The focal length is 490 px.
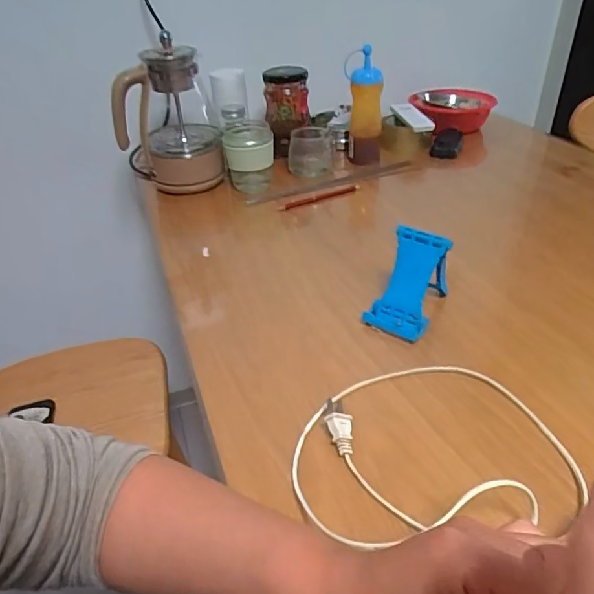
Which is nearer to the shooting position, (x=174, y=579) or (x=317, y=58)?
(x=174, y=579)

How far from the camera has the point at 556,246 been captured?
0.68 metres

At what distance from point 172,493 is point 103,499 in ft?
0.15

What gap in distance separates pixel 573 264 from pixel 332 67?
0.56 m

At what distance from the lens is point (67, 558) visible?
313 millimetres

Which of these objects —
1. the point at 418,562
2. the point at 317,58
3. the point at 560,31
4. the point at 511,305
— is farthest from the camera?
the point at 560,31

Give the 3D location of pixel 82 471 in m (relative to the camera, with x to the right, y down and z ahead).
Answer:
(-0.139, 0.113, 0.321)

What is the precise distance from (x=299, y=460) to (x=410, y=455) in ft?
0.32

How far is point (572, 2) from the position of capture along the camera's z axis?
1169 mm

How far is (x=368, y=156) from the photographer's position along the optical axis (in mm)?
972

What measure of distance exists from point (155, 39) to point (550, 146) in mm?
797

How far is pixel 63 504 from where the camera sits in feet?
1.02

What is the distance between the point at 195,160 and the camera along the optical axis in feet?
2.77

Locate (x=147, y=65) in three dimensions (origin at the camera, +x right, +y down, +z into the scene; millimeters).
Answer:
(-231, -356, 762)

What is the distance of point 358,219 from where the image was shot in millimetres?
809

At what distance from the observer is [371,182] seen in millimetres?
868

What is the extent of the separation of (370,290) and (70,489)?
403 mm

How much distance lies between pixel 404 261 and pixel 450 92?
2.368 ft

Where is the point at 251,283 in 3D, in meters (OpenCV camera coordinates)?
(-0.064, -0.019, 0.698)

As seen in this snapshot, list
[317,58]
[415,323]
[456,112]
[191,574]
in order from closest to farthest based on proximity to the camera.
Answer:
[191,574]
[415,323]
[317,58]
[456,112]

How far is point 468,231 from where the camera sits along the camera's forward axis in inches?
29.08

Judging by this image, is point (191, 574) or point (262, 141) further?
point (262, 141)

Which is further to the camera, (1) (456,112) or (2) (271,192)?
(1) (456,112)
